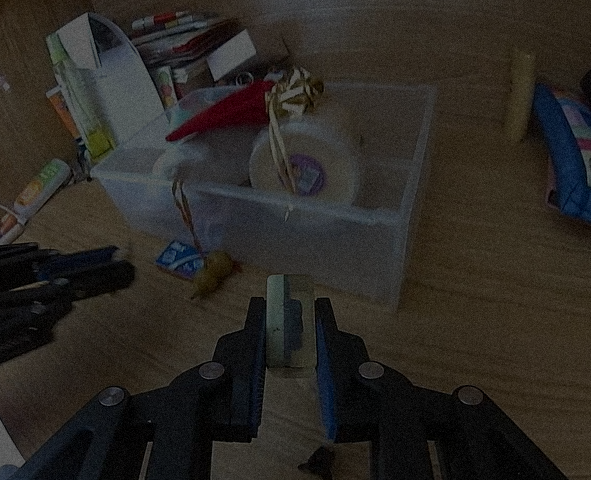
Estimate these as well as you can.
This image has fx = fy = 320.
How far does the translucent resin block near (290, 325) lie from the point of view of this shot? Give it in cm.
~10.4 cm
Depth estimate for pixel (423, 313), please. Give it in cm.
~18.3 cm
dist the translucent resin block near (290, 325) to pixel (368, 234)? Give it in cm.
~6.4 cm
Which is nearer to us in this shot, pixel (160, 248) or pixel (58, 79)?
Pixel (160, 248)
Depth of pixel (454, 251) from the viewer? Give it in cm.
~20.9 cm
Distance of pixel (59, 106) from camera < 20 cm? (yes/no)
No
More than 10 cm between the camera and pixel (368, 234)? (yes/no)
Yes
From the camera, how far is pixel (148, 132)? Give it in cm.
~28.3 cm
